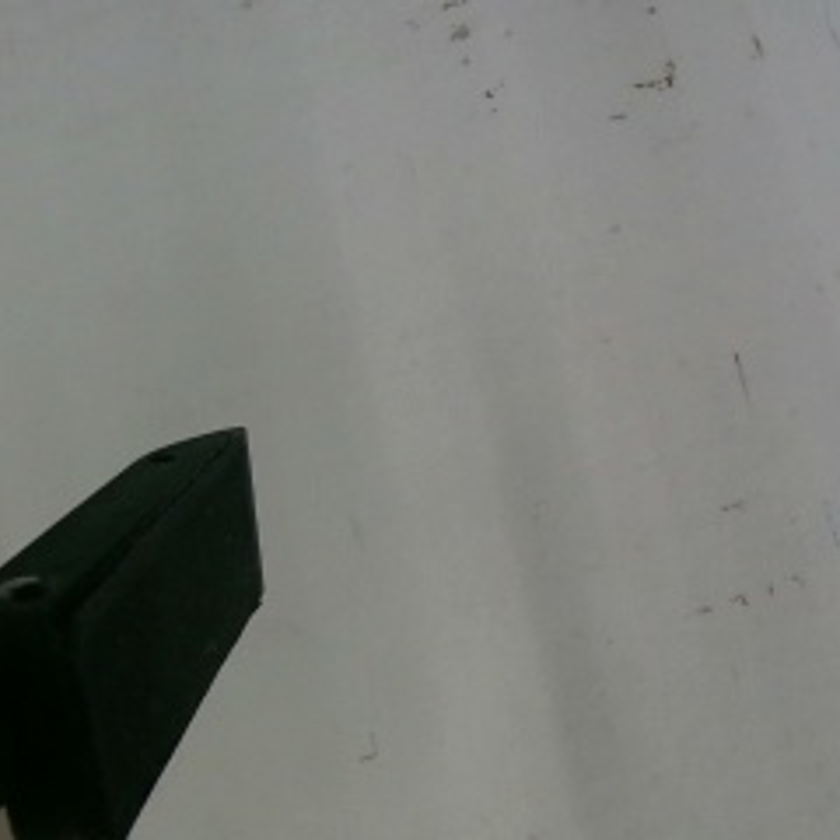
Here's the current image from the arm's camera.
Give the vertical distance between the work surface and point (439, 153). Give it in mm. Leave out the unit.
0
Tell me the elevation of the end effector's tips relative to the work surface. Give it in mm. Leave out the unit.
117
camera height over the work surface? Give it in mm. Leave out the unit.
229
